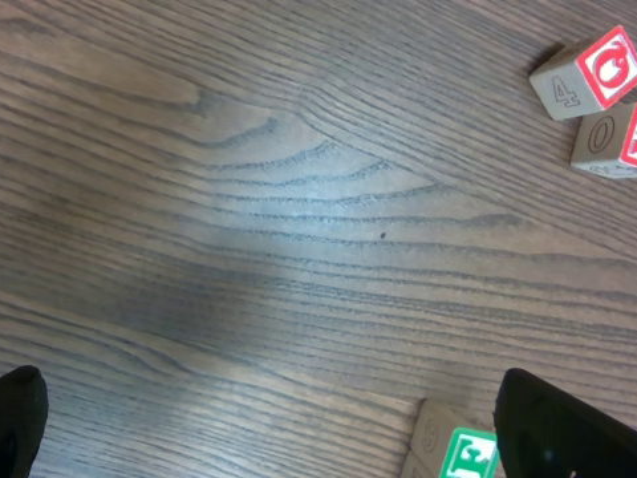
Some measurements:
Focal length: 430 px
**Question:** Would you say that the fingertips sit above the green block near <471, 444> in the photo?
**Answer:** Yes

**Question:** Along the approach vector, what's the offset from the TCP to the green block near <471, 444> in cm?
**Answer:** 7.7 centimeters

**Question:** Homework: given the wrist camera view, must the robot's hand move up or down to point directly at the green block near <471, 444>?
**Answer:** Down

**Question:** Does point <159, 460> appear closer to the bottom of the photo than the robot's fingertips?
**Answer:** Yes

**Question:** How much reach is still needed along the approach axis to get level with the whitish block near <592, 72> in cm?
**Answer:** 15.0 centimeters

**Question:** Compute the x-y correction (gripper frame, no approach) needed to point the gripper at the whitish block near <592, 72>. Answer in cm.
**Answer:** Right 15.8 centimeters, up 5.5 centimeters

